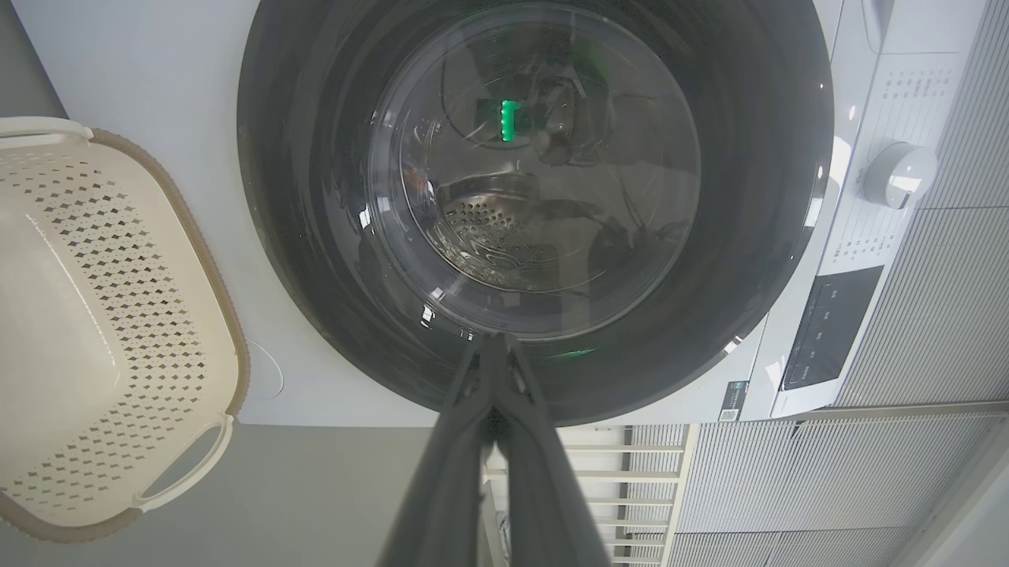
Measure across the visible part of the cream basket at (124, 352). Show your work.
Actual size ≈ 32.5 cm
Edges: (124, 138), (124, 526)
Size in the image = 526 - 138 = 388 px
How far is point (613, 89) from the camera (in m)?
0.34
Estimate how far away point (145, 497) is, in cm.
32.9
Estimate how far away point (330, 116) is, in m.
0.33
